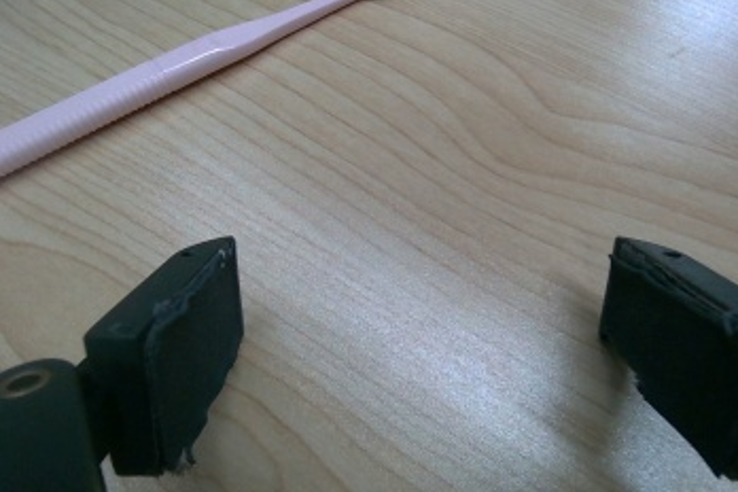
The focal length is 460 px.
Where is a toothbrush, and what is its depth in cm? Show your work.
Position in the image: (147, 83)
Opposite edges: (150, 60), (167, 94)
Size in pixels = sqrt((167 - 150)^2 + (94 - 60)^2) = 38 px
Real size ≈ 1.1 cm
Depth = focal length * real size / size in pixels = 460 * 1.1 / 38 = 13.3 cm
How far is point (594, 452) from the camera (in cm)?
9.1
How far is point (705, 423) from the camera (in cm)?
6.6
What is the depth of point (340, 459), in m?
0.09
